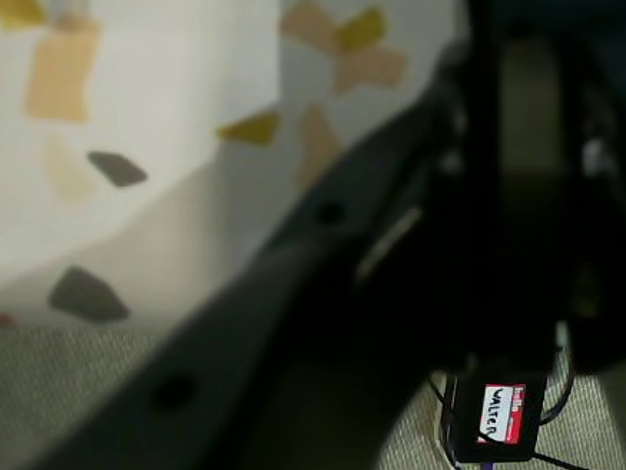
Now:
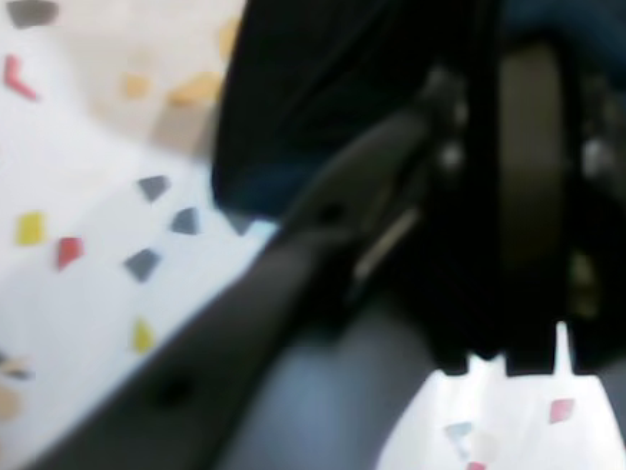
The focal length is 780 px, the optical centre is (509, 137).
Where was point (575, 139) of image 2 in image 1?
on the gripper
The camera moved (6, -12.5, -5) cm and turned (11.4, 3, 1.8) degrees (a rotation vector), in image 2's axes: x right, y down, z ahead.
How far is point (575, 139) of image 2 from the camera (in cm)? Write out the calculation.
Same point in image 1: it moves with the camera, so can't triangulate
Depth ~ 10.1 cm
